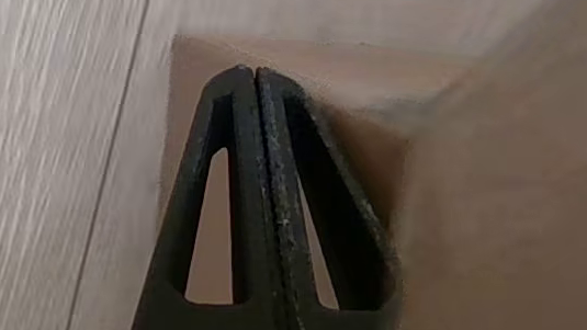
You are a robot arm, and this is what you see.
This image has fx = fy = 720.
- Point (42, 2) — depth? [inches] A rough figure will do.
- The distance between the lens and point (42, 2) is 8 in.
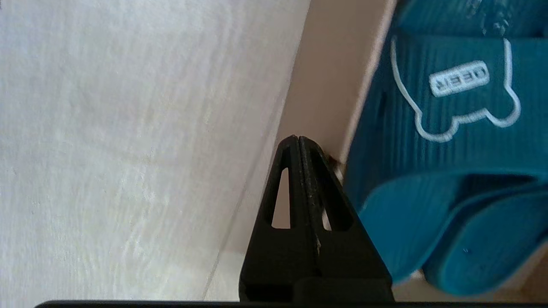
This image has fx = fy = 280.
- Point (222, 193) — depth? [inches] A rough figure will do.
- The distance between the lens and point (222, 193) is 10 in.
